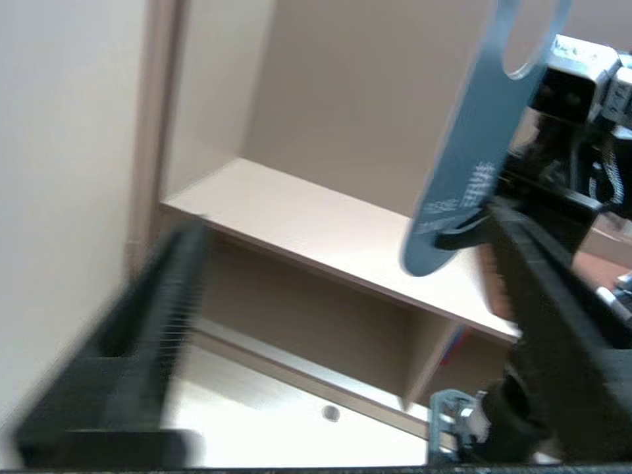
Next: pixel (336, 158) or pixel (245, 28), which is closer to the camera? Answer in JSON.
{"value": "pixel (245, 28)"}
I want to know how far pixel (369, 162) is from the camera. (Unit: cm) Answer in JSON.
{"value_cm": 140.2}
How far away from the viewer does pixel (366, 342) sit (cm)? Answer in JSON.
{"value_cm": 134.0}
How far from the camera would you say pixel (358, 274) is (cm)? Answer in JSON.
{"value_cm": 105.0}
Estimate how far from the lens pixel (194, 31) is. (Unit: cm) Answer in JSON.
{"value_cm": 89.8}
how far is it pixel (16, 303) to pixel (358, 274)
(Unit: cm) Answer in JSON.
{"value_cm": 69.9}
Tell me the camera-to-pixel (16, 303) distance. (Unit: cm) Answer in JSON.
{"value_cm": 58.1}
